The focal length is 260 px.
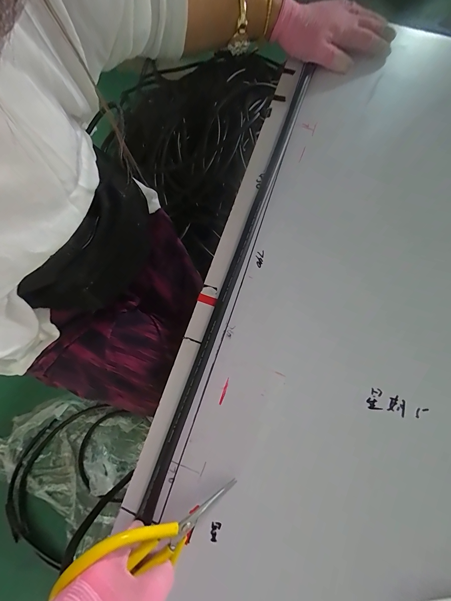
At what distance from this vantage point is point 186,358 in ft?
1.015

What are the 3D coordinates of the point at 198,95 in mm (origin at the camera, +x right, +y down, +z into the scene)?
(-124, -959, 1215)

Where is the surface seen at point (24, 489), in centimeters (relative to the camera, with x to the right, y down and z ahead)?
(-69.4, 65.2, 89.8)

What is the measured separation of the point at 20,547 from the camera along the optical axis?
0.979 metres

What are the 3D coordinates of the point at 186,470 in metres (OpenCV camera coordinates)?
(-0.042, 0.184, 0.281)

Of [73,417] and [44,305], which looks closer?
[44,305]

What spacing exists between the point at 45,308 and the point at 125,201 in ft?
0.608

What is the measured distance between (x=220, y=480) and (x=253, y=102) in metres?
1.234

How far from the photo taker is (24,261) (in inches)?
9.84

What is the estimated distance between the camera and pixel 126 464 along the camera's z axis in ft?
2.969

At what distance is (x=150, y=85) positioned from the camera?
1202 millimetres

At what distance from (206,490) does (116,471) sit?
2.583 ft

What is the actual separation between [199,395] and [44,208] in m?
0.248

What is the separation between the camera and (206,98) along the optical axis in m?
1.191

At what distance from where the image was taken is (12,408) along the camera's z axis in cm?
126.9

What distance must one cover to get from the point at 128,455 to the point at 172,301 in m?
0.762

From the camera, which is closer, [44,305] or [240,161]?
[44,305]

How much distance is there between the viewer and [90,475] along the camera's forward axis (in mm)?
841

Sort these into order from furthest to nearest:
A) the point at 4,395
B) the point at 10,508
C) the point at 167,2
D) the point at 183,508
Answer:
the point at 4,395
the point at 10,508
the point at 167,2
the point at 183,508

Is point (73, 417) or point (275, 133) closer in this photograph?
point (275, 133)

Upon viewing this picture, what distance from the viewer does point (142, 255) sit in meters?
0.421

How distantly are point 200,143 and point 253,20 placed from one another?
660mm

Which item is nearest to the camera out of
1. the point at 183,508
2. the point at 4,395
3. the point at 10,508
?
the point at 183,508
